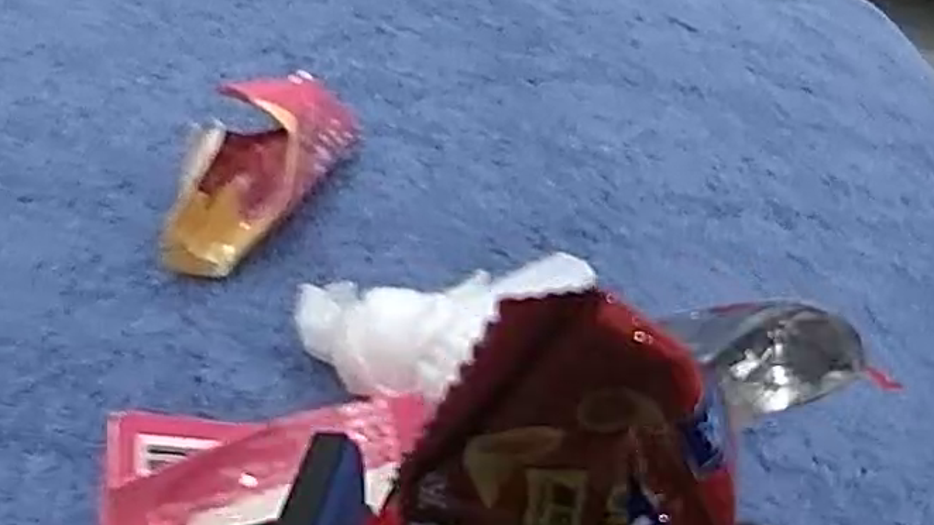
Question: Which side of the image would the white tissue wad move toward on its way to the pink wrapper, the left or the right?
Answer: Left

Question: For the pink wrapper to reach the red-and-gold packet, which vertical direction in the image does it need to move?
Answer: Up

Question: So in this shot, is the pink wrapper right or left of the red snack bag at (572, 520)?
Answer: Left

